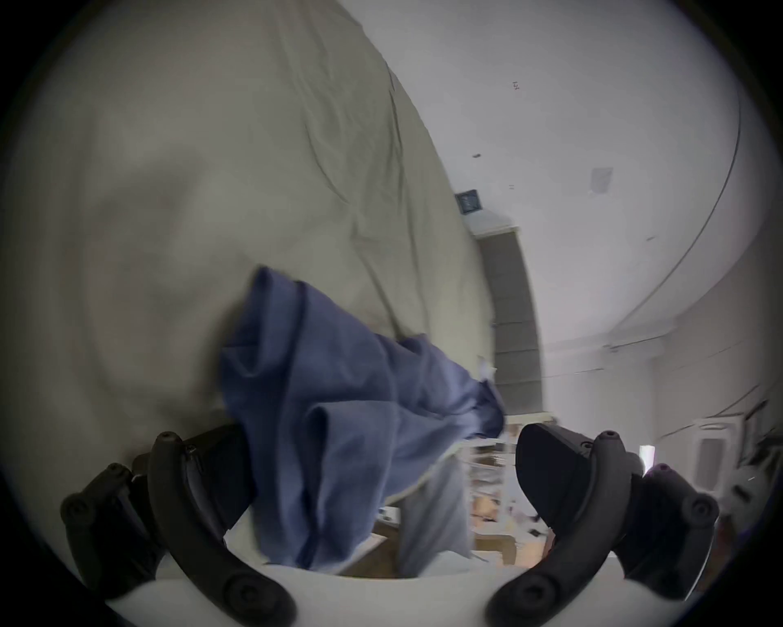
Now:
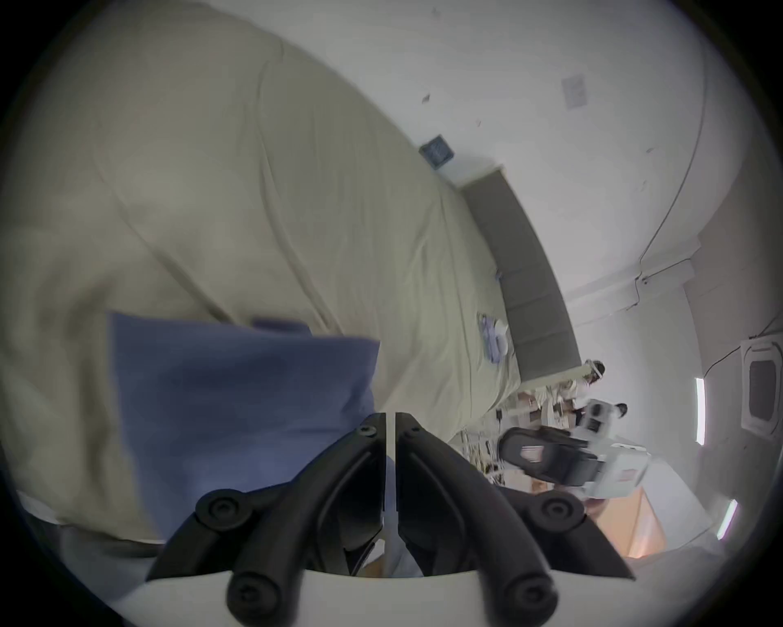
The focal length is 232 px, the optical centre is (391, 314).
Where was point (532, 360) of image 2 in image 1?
[506, 402]
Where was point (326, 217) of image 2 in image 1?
[423, 255]
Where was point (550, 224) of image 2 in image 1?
[545, 287]
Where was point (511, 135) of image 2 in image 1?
[537, 202]
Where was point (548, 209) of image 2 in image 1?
[547, 274]
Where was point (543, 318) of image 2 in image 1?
[523, 368]
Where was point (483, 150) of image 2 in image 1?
[509, 208]
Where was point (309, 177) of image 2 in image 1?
[415, 213]
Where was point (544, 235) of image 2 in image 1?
[537, 296]
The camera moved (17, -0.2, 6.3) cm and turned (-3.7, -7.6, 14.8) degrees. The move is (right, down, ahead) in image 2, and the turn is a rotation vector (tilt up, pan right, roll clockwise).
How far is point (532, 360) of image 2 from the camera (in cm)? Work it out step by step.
In image 1: (506, 402)
Lens distortion: too large to triangulate
Depth ≈ 88.5 cm
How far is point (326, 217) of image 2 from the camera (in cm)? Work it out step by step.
In image 1: (423, 255)
Lens distortion: too large to triangulate
Depth ≈ 31.3 cm
